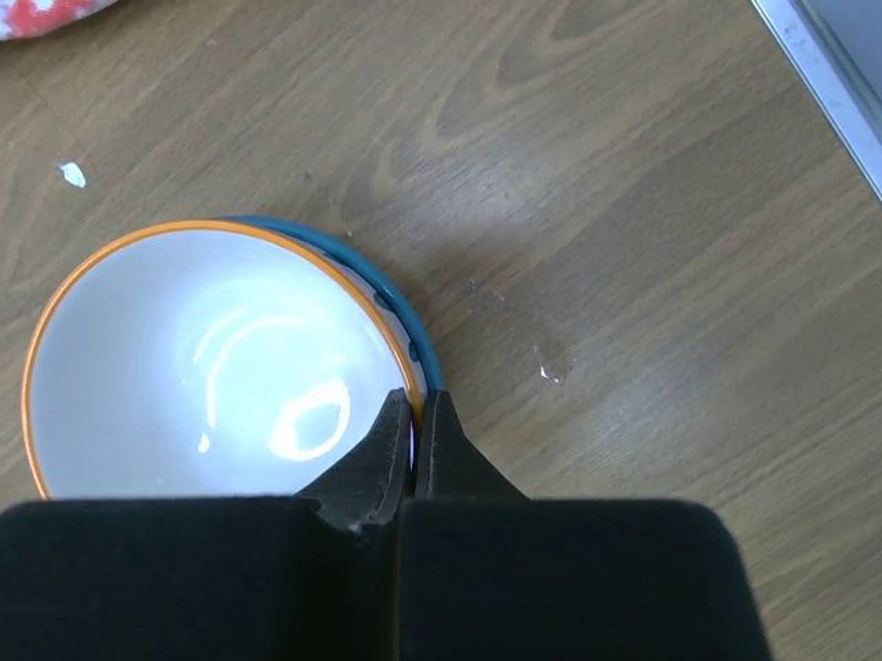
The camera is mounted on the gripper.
Do we move right or left to line up with the white bowl at column 210, row 358? Tell me briefly. -> From what I can see, left.
how far is the blue bowl at column 423, row 343 away from the gripper tips
Answer in a sentence. -> I estimate 17 mm.
Could you estimate how far the white bowl at column 210, row 358 is from the camera? Tell me briefly. -> About 182 mm from the camera.
